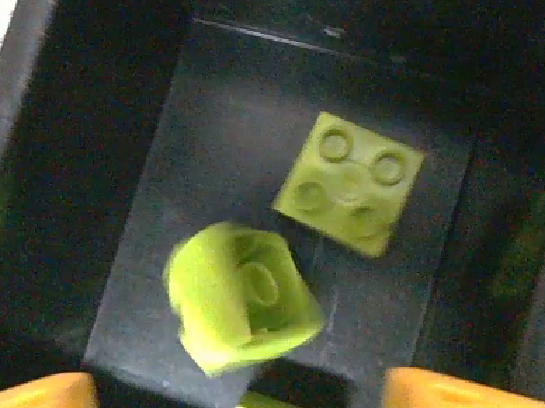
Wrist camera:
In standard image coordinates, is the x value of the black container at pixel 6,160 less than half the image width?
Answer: Yes
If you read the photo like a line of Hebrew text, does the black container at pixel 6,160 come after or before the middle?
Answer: After
